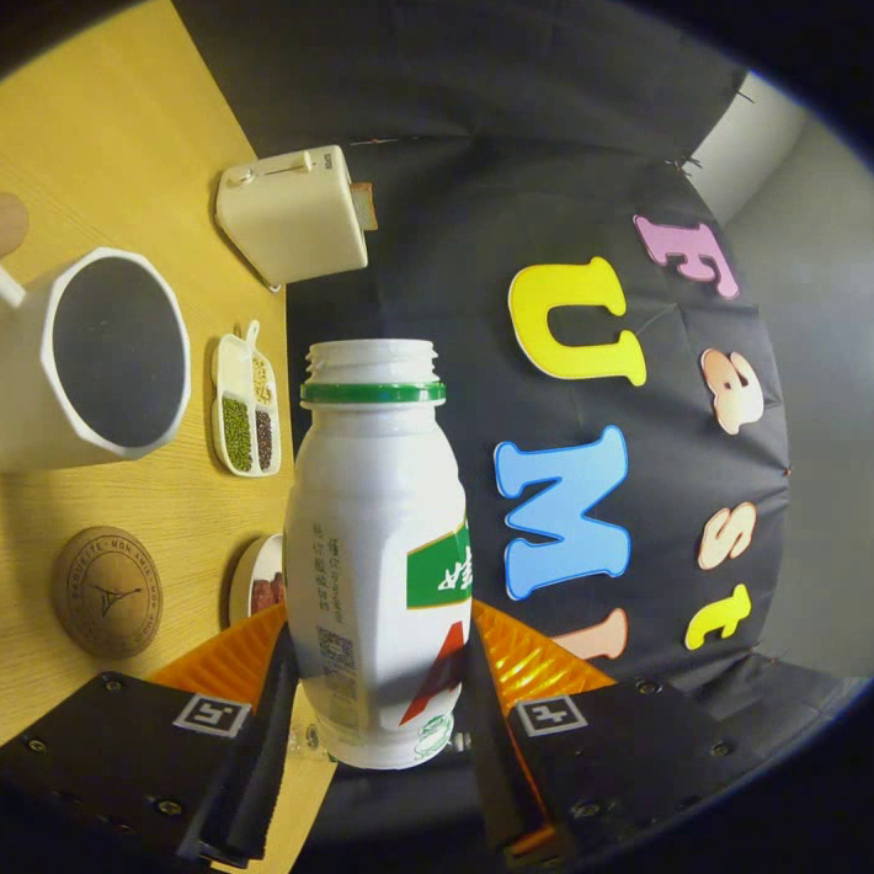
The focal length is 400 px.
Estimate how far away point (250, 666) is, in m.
0.093
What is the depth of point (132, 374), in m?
0.145
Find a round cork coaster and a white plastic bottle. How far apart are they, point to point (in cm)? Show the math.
Round cork coaster: at (107, 598), depth ≈ 18.6 cm
White plastic bottle: at (374, 518), depth ≈ 9.0 cm
Difference across the image ≈ 18.9 cm
Depth difference = 18.6 − 9.0 = 9.6 cm
Total distance = √(difference across the image² + depth difference²) = √(18.9² + 9.6²) = 21.2 cm
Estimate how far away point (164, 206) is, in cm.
30.5
